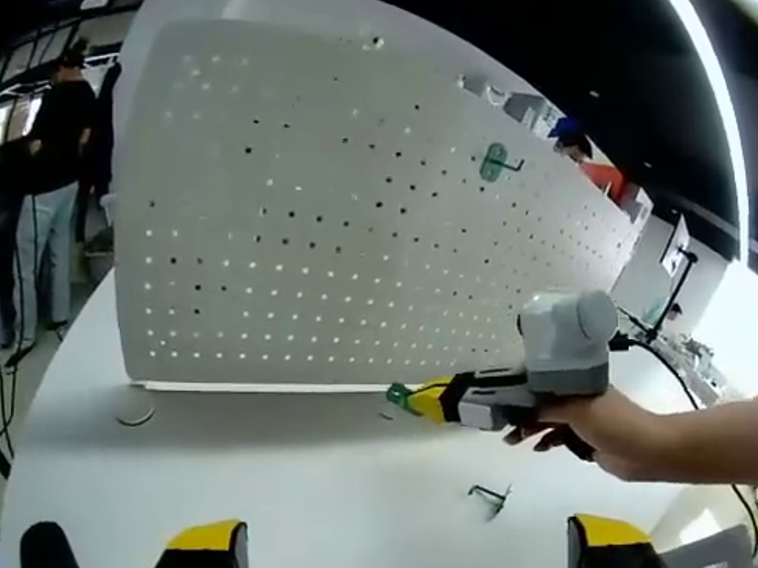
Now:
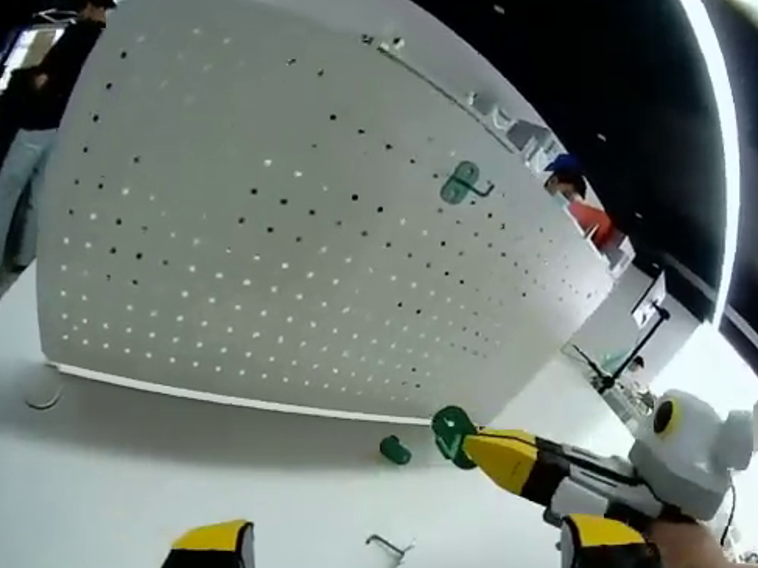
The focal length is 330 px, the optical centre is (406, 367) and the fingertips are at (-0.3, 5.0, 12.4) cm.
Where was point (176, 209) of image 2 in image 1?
[231, 218]
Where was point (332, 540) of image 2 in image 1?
[429, 497]
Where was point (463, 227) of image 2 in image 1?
[502, 201]
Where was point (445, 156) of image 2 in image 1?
[477, 140]
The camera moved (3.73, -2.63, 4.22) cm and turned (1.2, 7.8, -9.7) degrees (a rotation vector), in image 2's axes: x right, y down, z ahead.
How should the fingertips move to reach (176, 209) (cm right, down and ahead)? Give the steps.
In image 1: (231, 218)
Lens distortion: too large to triangulate
Estimated depth ~ 18.3 cm
Right of the camera ~ -17.4 cm
Down from the camera ~ -12.0 cm
Offset = (right, down, depth) - fingertips = (-17.4, -12.0, 18.3) - (-0.3, 5.0, 12.4) = (-17.1, -17.0, 5.9) cm
Between the fingers? no
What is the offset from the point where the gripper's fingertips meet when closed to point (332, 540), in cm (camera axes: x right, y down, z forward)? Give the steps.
In image 1: (429, 497)
Lens distortion: too large to triangulate
Estimated depth ~ 28.6 cm
Right of the camera ~ -7.3 cm
Down from the camera ~ 17.0 cm
Offset = (right, down, depth) - fingertips = (-7.3, 17.0, 28.6) - (-0.3, 5.0, 12.4) = (-7.0, 12.0, 16.2) cm
Between the fingers? no
